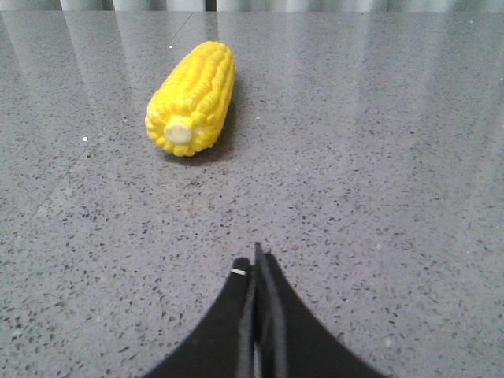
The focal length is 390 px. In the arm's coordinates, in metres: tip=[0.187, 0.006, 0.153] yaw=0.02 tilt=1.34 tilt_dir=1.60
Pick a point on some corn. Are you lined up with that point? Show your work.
Corn: at (187, 109)
Going straight down, the gripper lands at: (265, 375)
Offset right in the picture ≈ -0.040 m
Offset up in the picture ≈ 0.143 m
Picture right, in the arm's axes = (cos(yaw), sin(yaw)) = (cos(0.02), sin(0.02)) = (1.000, 0.020)
Picture up, in the arm's axes = (-sin(yaw), cos(yaw)) = (-0.020, 1.000)
Move = offset right · picture right + offset up · picture up = -0.040 · (1.000, 0.020) + 0.143 · (-0.020, 1.000) = (-0.043, 0.142) m
New position = tip + move = (0.187, 0.006) + (-0.043, 0.142) = (0.144, 0.148) m
Distance to move = √((-0.043)² + 0.142²) = 0.148 m
Lined up (within 0.02 m)? 0.148 ≥ 0.02, so no
